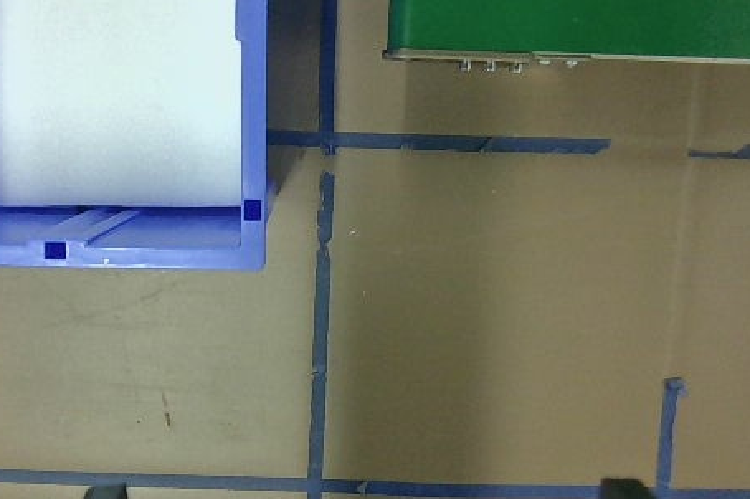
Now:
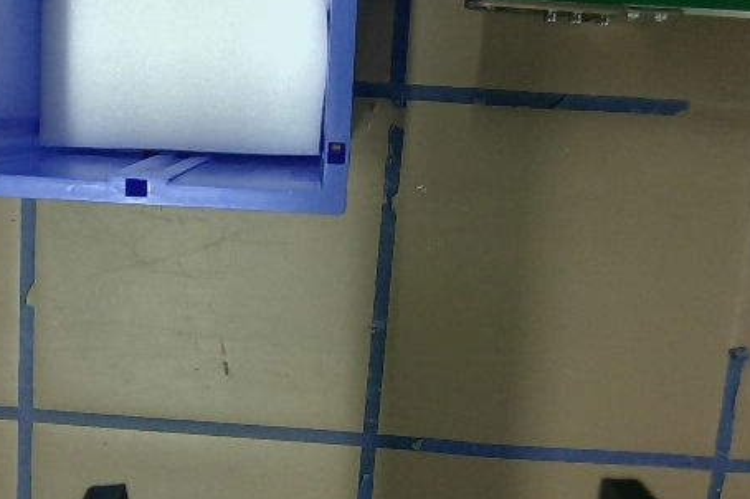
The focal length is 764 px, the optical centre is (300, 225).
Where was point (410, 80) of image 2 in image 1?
[338, 127]
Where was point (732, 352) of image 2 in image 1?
[666, 383]
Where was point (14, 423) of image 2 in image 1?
out of view
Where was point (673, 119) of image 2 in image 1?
[595, 158]
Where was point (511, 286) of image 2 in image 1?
[447, 326]
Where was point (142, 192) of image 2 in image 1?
[62, 255]
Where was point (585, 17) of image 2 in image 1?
[499, 65]
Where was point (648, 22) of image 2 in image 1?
[562, 67]
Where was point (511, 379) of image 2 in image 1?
[452, 418]
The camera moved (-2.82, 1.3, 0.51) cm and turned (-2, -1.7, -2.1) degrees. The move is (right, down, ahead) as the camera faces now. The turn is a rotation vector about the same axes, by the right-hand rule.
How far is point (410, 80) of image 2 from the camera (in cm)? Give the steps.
In image 1: (338, 127)
Lens distortion: small
With the camera's turn undone = (338, 127) rotated by (2, 1.7, 2.1) degrees = (365, 101)
Parallax in x = 365 - 410 = -45 px
Pixels from centre = 365 - 300 = 65 px
Depth = (focal length * move right - pixels from centre * move ahead) / parallax = (764 * (-2.82) - 65 * 0.51) / (-45) = (-2154.48 - 33.15) / (-45) = -2187.63 / (-45) = 48.6 cm
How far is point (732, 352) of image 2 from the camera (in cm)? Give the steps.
In image 1: (666, 383)
Lens distortion: small
With the camera's turn undone = (666, 383) rotated by (2, 1.7, 2.1) degrees = (686, 371)
Parallax in x = 686 - 732 = -46 px
Pixels from centre = 686 - 300 = 386 px
Depth = (focal length * move right - pixels from centre * move ahead) / parallax = (764 * (-2.82) - 386 * 0.51) / (-46) = (-2154.48 - 196.86) / (-46) = -2351.34 / (-46) = 51.1 cm
